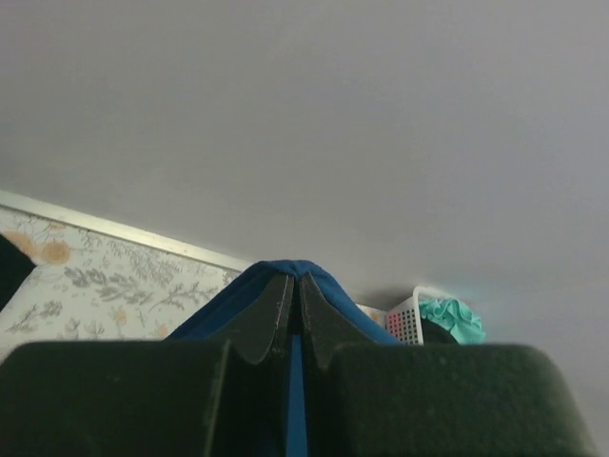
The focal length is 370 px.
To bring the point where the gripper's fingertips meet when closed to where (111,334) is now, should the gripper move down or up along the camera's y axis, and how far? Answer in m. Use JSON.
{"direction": "down", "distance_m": 0.105}

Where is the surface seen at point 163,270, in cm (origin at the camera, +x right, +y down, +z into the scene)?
(-18.6, 5.4, 51.6)

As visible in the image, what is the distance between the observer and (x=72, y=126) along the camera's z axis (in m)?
0.344

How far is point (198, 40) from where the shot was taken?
0.269 m

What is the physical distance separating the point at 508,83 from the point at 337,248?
344mm

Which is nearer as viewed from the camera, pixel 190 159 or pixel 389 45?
pixel 389 45

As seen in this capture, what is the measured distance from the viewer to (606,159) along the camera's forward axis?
40.5 centimetres

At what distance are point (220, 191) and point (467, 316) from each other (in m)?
0.689

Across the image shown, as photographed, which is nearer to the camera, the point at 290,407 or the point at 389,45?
the point at 290,407

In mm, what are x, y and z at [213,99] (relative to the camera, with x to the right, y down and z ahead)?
(-72, -114, 320)

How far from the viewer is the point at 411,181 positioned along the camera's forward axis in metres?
0.437

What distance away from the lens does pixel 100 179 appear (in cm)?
41.8

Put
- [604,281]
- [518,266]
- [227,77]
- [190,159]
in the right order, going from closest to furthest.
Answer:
[227,77] → [190,159] → [518,266] → [604,281]

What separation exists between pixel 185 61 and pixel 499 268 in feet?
2.154

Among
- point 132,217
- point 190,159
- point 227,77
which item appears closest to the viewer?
point 227,77

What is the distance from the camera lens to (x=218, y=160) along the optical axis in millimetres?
394

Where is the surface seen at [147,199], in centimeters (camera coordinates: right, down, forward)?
(-18.3, -4.0, 45.7)

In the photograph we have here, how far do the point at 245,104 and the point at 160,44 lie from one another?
0.267ft

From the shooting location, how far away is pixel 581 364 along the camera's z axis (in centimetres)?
73.2

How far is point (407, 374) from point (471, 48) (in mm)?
316

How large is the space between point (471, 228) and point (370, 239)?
0.148 meters

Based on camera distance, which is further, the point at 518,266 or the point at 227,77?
the point at 518,266

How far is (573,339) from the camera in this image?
0.753 meters

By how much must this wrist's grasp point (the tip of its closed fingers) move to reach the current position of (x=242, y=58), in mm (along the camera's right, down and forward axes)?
(-41, -151, 135)

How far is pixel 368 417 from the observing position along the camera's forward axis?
0.095ft

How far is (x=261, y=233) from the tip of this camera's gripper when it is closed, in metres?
0.398

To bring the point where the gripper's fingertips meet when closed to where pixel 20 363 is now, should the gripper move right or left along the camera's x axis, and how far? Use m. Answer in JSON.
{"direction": "left", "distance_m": 0.023}
